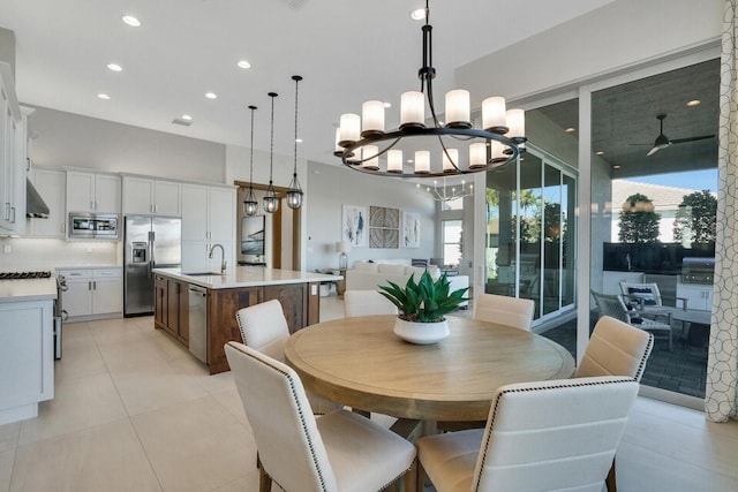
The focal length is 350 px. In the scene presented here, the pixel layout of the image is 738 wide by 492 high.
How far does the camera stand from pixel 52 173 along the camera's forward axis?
16.9 ft

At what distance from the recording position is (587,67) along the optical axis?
2.91 m

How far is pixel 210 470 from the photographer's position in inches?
76.9

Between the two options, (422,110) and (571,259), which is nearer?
(422,110)

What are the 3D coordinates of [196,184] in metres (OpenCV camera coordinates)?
(-3.12, -1.10, 6.36)

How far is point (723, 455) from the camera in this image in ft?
6.84

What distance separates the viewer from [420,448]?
1.39 m

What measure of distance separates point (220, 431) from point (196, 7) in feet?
11.0

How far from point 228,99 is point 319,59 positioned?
1.76 m

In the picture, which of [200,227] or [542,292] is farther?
[200,227]

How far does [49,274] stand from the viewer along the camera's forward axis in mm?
4062

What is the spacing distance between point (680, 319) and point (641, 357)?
6.10 ft

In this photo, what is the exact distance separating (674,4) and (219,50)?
12.8ft

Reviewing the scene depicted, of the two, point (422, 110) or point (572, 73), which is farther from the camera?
point (572, 73)

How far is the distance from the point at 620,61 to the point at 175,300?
4.98m

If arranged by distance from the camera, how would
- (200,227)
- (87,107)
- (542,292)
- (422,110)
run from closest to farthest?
(422,110) → (542,292) → (87,107) → (200,227)

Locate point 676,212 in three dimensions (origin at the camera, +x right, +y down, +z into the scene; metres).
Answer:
(2.37, -0.26, 2.71)

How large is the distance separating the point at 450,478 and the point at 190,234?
6313 mm

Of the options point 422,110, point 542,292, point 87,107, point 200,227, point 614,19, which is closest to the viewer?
point 422,110

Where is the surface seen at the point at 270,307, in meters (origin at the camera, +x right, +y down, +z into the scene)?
(-0.57, 0.36, 2.05)

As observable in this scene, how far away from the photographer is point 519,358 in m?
1.53

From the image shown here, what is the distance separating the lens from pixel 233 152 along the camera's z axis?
23.4ft

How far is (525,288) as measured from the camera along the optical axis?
3.70 meters
